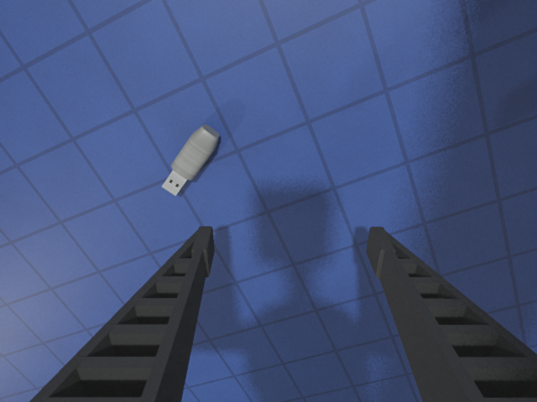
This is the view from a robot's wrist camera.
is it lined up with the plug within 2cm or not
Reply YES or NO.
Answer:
NO
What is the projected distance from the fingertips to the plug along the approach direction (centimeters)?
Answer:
2.9cm ahead.
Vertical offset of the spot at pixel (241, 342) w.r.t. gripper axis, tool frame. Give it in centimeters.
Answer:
You need 10.5cm down.
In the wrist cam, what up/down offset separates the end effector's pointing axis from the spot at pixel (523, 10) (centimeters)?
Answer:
8.6cm up relative to the gripper axis.
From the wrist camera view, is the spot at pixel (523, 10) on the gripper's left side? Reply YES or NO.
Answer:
NO
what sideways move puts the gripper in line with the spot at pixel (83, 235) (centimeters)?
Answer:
Close to 11.3cm to the left.
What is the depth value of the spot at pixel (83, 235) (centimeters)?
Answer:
It's 20.5cm away.
